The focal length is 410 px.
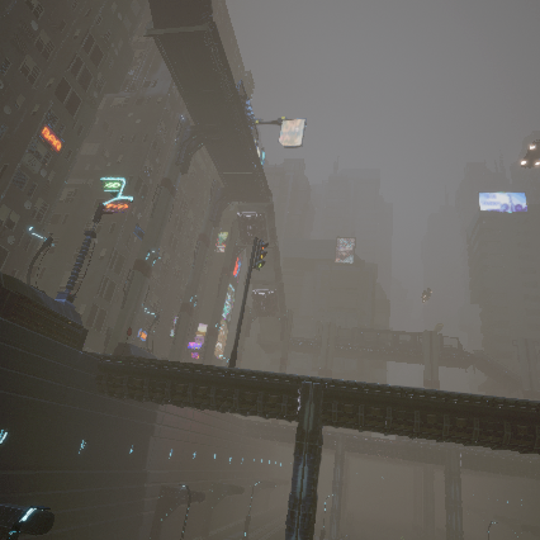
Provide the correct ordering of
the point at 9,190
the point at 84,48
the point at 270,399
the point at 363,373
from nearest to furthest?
the point at 270,399 → the point at 9,190 → the point at 84,48 → the point at 363,373

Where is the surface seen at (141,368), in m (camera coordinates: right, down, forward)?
(-7.36, 5.62, 23.57)

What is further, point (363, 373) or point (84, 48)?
point (363, 373)

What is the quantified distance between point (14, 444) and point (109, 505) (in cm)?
1007

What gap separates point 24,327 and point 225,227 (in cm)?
5833

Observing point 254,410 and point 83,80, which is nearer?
point 254,410

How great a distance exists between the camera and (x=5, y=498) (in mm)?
18638

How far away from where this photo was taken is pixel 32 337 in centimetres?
1952

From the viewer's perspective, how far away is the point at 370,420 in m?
20.7

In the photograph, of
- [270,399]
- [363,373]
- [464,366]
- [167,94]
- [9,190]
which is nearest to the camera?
[270,399]

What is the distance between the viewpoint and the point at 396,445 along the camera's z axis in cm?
5028

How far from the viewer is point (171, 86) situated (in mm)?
50342

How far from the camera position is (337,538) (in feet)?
157

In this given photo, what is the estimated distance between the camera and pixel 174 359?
43.4m

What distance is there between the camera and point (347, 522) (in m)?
64.4

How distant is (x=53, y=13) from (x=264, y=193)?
1096 inches

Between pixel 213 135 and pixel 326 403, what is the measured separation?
3233cm

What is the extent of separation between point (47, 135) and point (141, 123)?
17.2m

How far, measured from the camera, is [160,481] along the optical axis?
32636 mm

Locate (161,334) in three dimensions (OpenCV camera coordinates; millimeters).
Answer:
(-14430, 8516, 54757)

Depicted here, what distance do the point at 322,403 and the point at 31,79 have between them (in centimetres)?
3293

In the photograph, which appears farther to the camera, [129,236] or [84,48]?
[129,236]

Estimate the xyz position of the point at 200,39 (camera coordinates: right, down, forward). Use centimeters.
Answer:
(-569, -1908, 3345)
